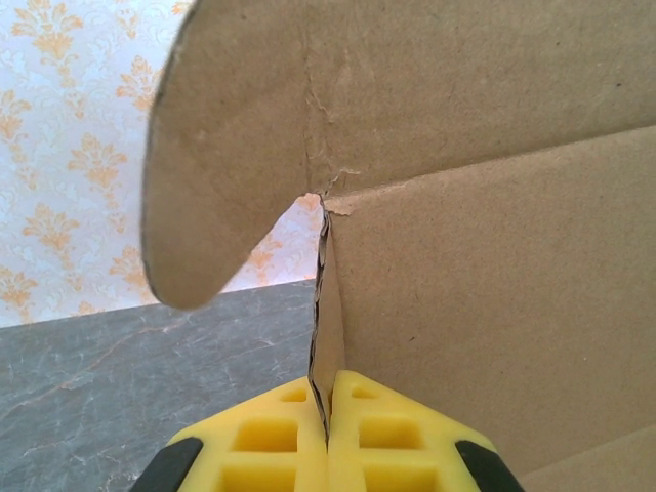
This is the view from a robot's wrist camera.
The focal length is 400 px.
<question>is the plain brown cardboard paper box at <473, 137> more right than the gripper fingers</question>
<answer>Yep.</answer>
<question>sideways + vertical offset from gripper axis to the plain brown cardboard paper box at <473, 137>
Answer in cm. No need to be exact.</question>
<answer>3 centimeters to the right / 5 centimeters up.</answer>
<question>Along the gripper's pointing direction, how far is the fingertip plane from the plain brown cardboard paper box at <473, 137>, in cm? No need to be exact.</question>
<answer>2 centimeters.</answer>
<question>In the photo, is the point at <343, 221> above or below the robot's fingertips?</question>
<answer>Above.</answer>
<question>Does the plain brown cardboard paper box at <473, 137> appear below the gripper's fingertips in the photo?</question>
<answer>Nope.</answer>
